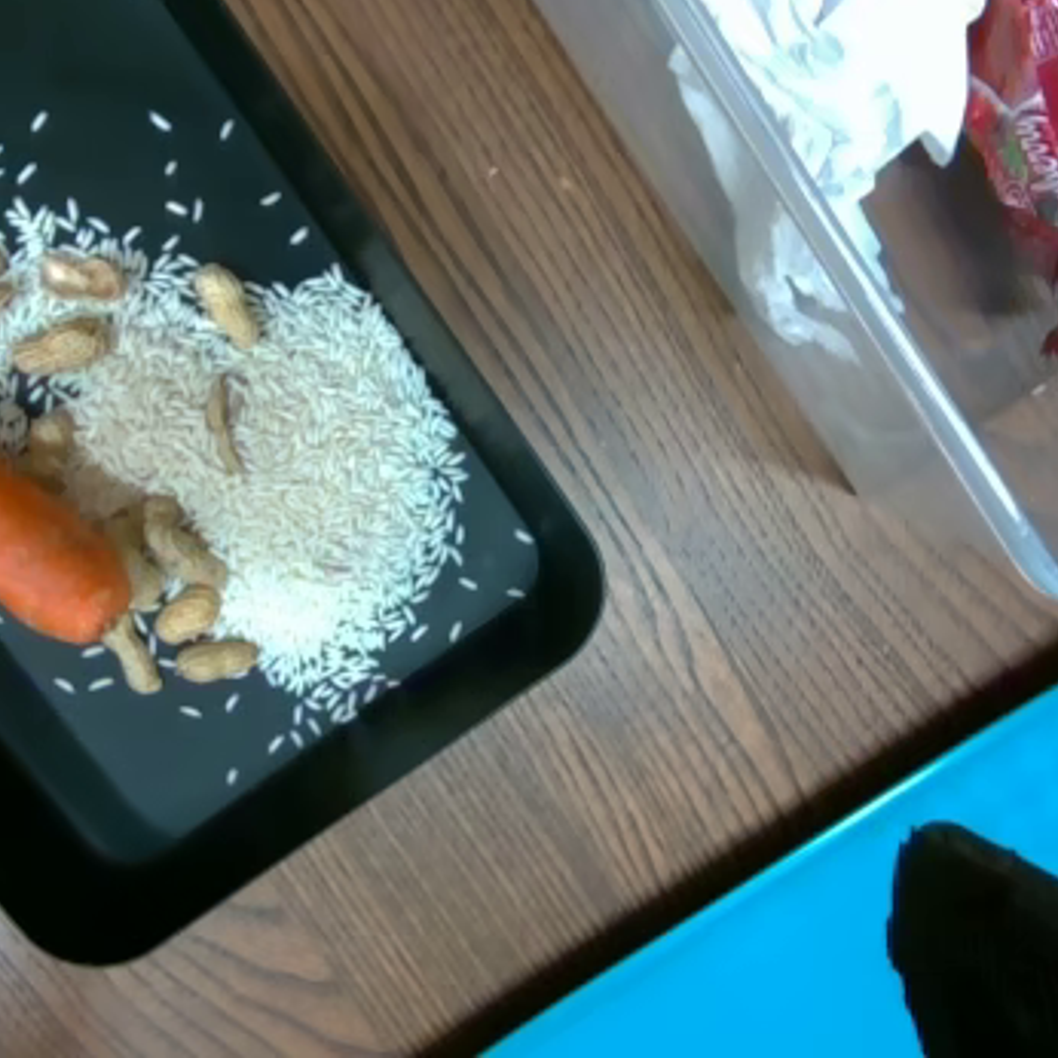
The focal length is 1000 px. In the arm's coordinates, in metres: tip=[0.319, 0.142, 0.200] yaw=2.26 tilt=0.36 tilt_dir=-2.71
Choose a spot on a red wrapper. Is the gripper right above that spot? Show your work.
Red wrapper: pixel (1038, 114)
Where the gripper would land: (360, 551)
Gap right in the picture ≈ 0.172 m
Gap up in the picture ≈ 0.120 m
Picture right, in the arm's axes = (cos(yaw), sin(yaw)) = (cos(2.26), sin(2.26)) = (-0.636, 0.772)
Picture up, in the arm's axes = (-sin(yaw), cos(yaw)) = (-0.772, -0.636)
Move = gap right × picture right + gap up × picture up = 0.172 × (-0.636, 0.772) + 0.120 × (-0.772, -0.636) = (-0.202, 0.056) m
Target = tip + move = (0.319, 0.142) + (-0.202, 0.056) = (0.117, 0.198) m
Distance to move = √((-0.202)² + 0.056²) = 0.210 m
Lined up (within 0.02 m)? 0.210 ≥ 0.02, so no
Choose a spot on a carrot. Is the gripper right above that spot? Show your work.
Carrot: pixel (10, 533)
Where the gripper would land: (360, 551)
Gap right in the picture ≈ -0.094 m
Gap up in the picture ≈ 0.009 m
Picture right, in the arm's axes = (cos(yaw), sin(yaw)) = (cos(2.26), sin(2.26)) = (-0.636, 0.772)
Picture up, in the arm's axes = (-sin(yaw), cos(yaw)) = (-0.772, -0.636)
Move = gap right × picture right + gap up × picture up = -0.094 × (-0.636, 0.772) + 0.009 × (-0.772, -0.636) = (0.053, -0.078) m
Target = tip + move = (0.319, 0.142) + (0.053, -0.078) = (0.372, 0.064) m
Distance to move = √(0.053² + (-0.078)²) = 0.094 m
Lined up (within 0.02 m)? 0.094 ≥ 0.02, so no
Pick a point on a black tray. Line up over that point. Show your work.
Black tray: pixel (99, 873)
Where the gripper would land: (360, 551)
Gap right in the picture ≈ -0.080 m
Gap up in the picture ≈ -0.100 m
Picture right, in the arm's axes = (cos(yaw), sin(yaw)) = (cos(2.26), sin(2.26)) = (-0.636, 0.772)
Picture up, in the arm's axes = (-sin(yaw), cos(yaw)) = (-0.772, -0.636)
Move = gap right × picture right + gap up × picture up = -0.080 × (-0.636, 0.772) + (-0.100) × (-0.772, -0.636) = (0.128, 0.002) m
Target = tip + move = (0.319, 0.142) + (0.128, 0.002) = (0.447, 0.144) m
Distance to move = √(0.128² + 0.002²) = 0.128 m
Lined up already (within 0.02 m)? 0.128 ≥ 0.02, so no
